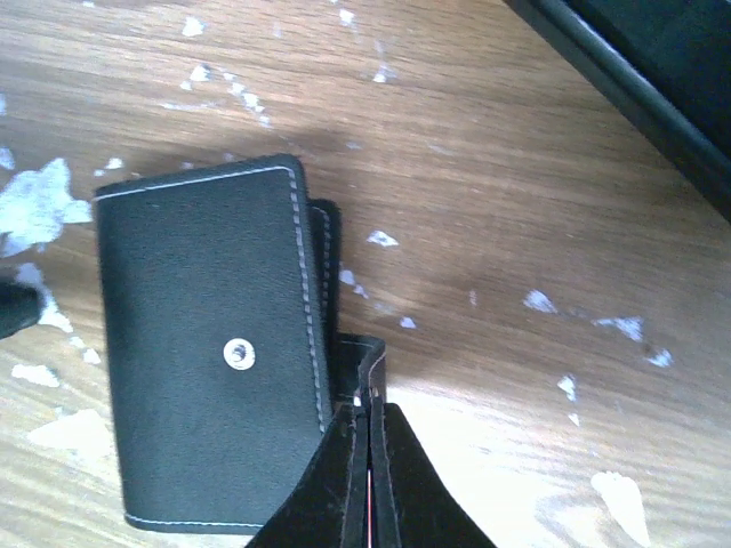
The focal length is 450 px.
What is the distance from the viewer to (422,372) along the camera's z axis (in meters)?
0.14

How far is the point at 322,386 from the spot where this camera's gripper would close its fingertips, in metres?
0.03

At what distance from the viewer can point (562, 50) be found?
0.325 feet

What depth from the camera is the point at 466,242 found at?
132mm

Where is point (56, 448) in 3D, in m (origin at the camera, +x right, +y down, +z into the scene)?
(-0.116, 0.065, 0.165)

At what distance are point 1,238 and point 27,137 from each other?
39 mm

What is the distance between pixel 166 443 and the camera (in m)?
0.13

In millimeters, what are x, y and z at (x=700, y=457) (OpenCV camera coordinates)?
(93, 50, 123)

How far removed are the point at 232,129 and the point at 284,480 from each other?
0.11 m

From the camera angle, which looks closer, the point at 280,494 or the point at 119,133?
the point at 280,494

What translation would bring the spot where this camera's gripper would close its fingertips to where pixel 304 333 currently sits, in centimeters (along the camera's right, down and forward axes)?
(-1.7, -1.8, 2.2)

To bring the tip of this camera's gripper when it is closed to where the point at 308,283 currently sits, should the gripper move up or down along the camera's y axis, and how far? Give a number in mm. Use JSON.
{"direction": "up", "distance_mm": 31}

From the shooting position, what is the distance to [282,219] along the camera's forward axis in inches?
4.59

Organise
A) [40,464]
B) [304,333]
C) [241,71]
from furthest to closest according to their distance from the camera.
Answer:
1. [40,464]
2. [241,71]
3. [304,333]

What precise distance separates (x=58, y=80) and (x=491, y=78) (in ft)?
0.48

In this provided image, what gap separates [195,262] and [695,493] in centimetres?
15.4

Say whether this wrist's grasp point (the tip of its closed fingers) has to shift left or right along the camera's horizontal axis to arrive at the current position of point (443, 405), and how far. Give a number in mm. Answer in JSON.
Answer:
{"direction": "right", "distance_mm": 23}

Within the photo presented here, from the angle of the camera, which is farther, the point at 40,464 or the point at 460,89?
the point at 40,464

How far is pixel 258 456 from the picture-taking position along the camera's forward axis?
0.407 feet

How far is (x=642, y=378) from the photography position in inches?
4.90

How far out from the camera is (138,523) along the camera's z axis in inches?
5.34

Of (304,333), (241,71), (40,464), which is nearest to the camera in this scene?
(304,333)

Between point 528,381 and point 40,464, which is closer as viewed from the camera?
point 528,381

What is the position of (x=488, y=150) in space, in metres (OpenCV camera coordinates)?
(0.035, -0.036, 0.129)

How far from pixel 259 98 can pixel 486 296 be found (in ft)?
0.31

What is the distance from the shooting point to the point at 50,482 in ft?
0.55

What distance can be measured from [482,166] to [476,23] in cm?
4.1
